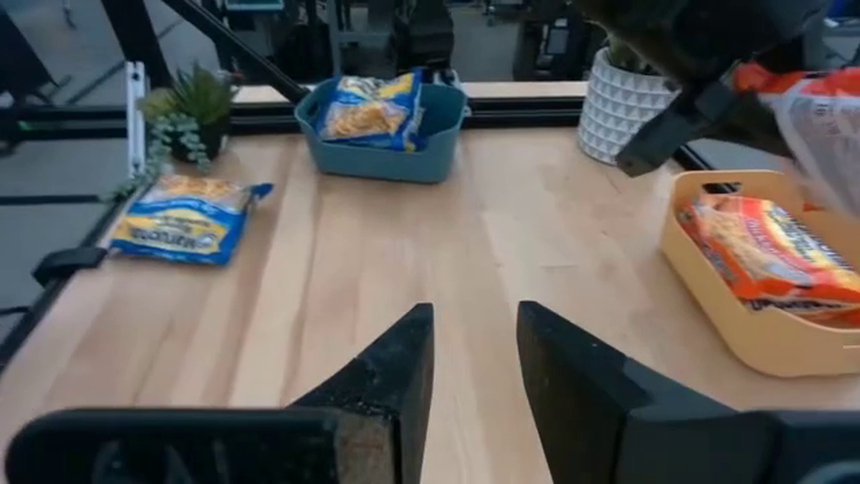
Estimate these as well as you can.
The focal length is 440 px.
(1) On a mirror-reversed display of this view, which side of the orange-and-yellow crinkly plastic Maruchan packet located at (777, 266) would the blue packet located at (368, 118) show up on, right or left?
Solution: right
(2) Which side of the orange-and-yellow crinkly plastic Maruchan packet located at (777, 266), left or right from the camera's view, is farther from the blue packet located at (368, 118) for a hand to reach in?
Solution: right
